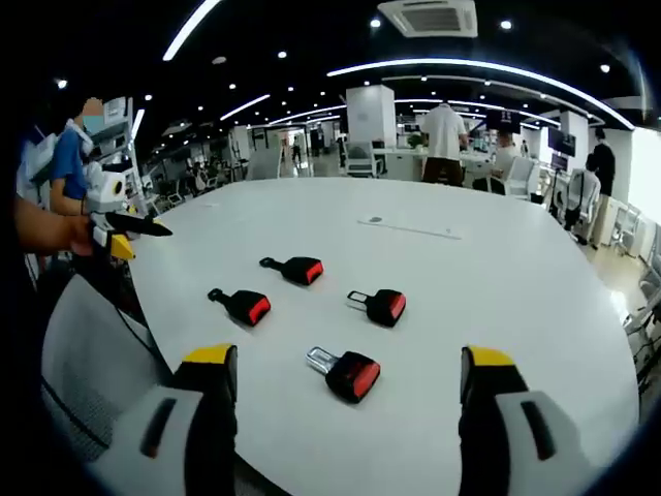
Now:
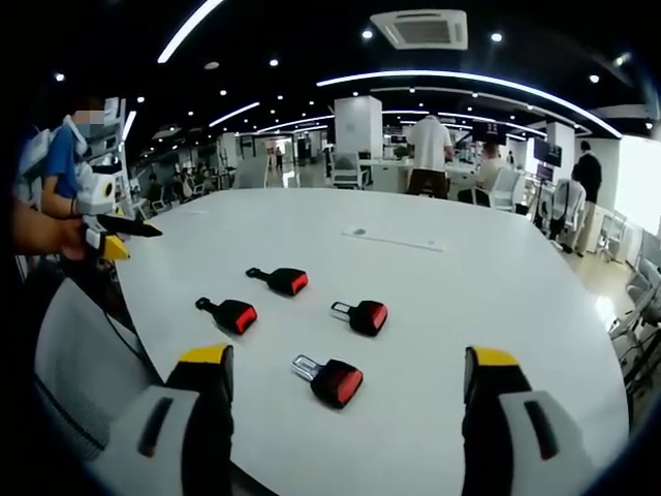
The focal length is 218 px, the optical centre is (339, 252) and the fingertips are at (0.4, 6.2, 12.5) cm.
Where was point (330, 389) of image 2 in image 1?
[346, 383]
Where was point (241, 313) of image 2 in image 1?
[254, 304]
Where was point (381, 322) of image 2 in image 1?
[399, 312]
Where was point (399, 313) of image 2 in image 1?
[416, 301]
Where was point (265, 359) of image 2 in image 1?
[279, 350]
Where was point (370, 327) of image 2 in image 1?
[388, 317]
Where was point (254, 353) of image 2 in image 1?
[268, 345]
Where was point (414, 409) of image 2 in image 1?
[432, 403]
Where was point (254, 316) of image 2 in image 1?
[268, 307]
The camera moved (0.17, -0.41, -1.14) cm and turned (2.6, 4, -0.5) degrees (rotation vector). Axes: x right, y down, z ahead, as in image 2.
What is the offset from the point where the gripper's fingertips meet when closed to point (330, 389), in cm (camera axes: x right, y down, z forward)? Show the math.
In image 1: (346, 383)
Lens distortion: too large to triangulate
Estimated depth ≈ 20.2 cm
Right of the camera ≈ -0.9 cm
Down from the camera ≈ 14.8 cm
Offset = (right, down, depth) - fingertips = (-0.9, 14.8, 20.2) - (0.4, 6.2, 12.5) = (-1.3, 8.6, 7.7) cm
Between the fingers? no
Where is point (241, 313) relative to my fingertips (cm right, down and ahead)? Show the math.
In image 1: (254, 304)
Lens distortion: small
Without the rotation = (254, 304) rotated by (-2.6, -4, 0.5) degrees = (234, 316)
Shift in x = 234 - 241 = -7 px, too small to triangulate
Estimated depth ≈ 30.7 cm
Right of the camera ≈ -15.3 cm
Down from the camera ≈ 9.5 cm
Offset = (right, down, depth) - fingertips = (-15.3, 9.5, 30.7) - (0.4, 6.2, 12.5) = (-15.7, 3.3, 18.2) cm
Between the fingers? no
